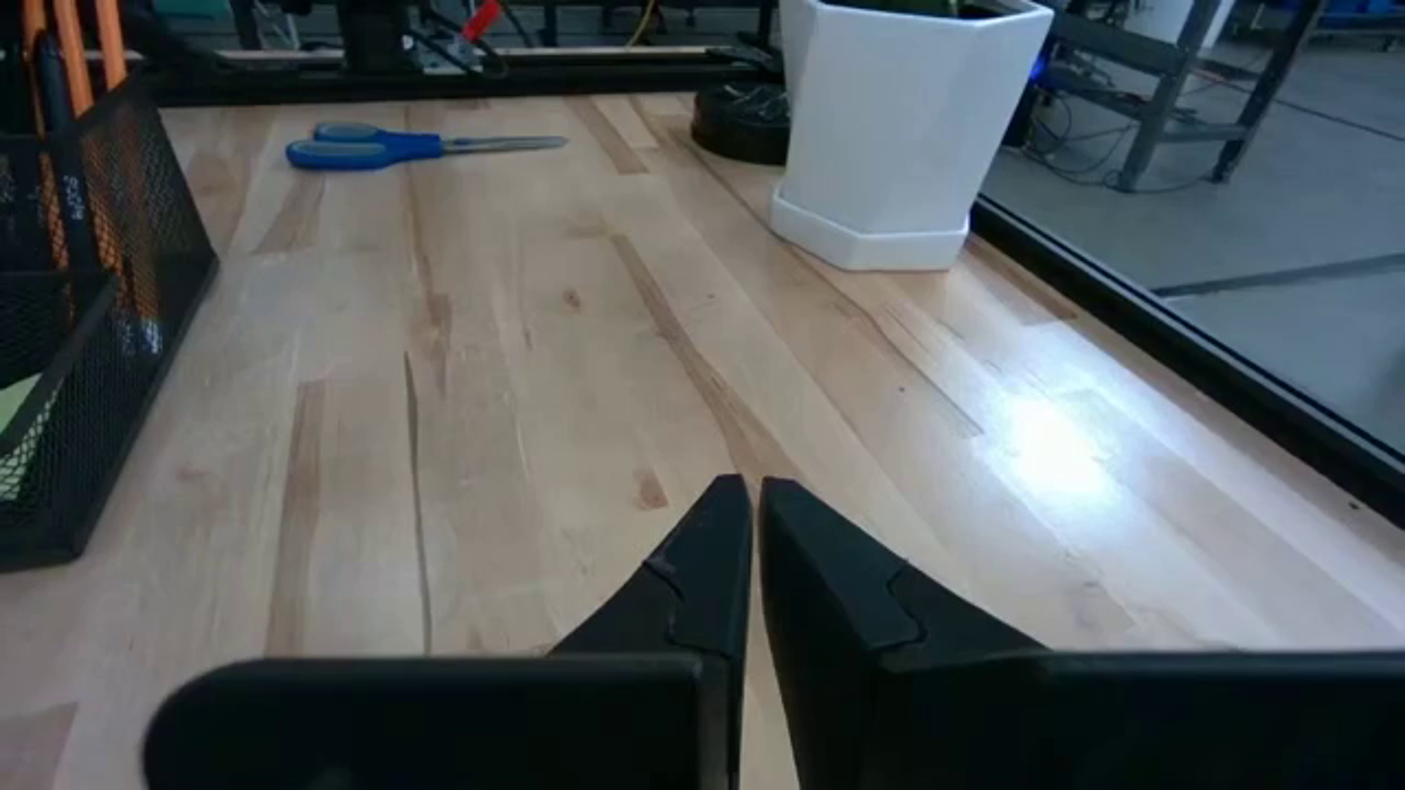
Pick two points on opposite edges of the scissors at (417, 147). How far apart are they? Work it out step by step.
Real span: about 18.8 cm
Edge pixels: (288, 147), (560, 147)
Apparent span = 560 - 288 = 272 px
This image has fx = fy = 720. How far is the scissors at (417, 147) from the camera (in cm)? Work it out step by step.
Distance = focal length * real span / apparent span = 720 * 18.8 / 272 = 49.8 cm
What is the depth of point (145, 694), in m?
0.190
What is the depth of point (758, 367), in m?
0.333
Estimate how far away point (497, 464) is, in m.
0.271
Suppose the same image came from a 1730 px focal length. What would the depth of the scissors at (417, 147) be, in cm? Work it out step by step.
Distance = focal length * real span / apparent span = 1730 * 18.8 / 272 = 119.6 cm
